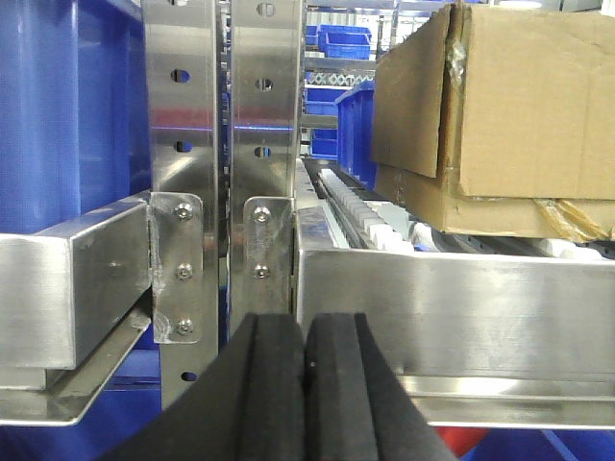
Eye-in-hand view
### please estimate depth for the flatter box @ 461,206
about 38.3 cm

### How far is the large box @ 519,96 from where the picture was taken?
about 40.5 cm

### From where this photo was taken, how far away is the spot at pixel 610,369?
about 22.4 cm

### Which is closest to the camera between the spot at pixel 549,411 and the spot at pixel 240,272?
the spot at pixel 549,411

### Which is the far one, the rail @ 452,307 or the spot at pixel 42,103?
the spot at pixel 42,103

### need distance the rail @ 452,307 to the large box @ 519,96
about 23.1 cm

### Distance between the spot at pixel 39,58 and the flatter box @ 461,206 please
about 31.8 cm

